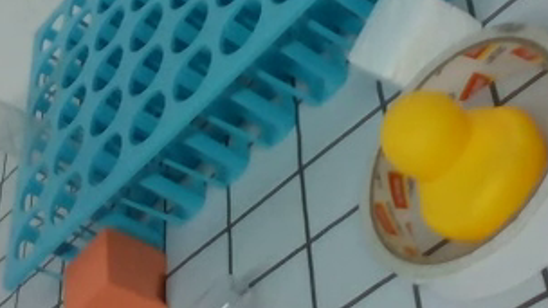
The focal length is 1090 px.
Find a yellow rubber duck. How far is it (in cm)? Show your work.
Location: (474, 161)
Edges: (431, 93), (509, 219)
Span in pixels = sqrt((509 - 431)^2 + (219 - 93)^2) = 148 px
Physical span: about 4.7 cm
Depth = focal length * physical span / span in pixels = 1090 * 4.7 / 148 = 34.6 cm
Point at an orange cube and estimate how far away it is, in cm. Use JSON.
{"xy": [114, 281], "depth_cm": 46.4}
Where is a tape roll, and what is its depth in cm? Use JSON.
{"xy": [516, 65], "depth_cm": 36.0}
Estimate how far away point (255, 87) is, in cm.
45.6
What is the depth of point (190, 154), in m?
0.477
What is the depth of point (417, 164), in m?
0.335
